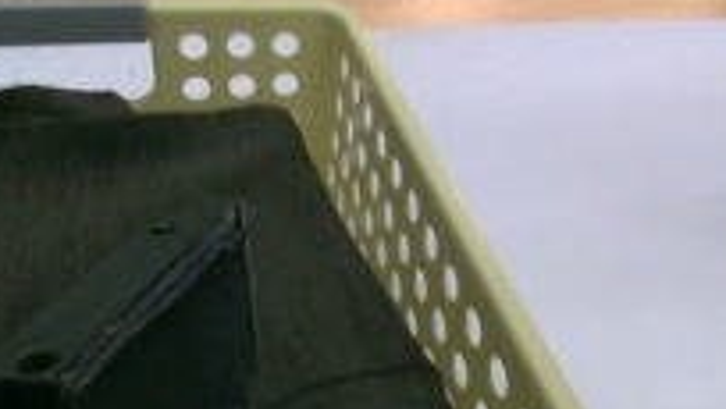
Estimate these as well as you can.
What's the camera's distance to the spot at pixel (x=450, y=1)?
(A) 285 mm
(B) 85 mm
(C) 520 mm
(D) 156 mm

(C)

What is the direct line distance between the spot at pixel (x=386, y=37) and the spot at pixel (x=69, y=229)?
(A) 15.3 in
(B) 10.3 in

(B)

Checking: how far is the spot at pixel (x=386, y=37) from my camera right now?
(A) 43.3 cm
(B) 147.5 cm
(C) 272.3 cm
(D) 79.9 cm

(A)

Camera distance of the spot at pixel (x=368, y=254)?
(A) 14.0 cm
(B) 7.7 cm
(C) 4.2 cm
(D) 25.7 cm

(D)

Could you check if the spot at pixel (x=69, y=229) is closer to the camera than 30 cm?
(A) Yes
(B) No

(A)

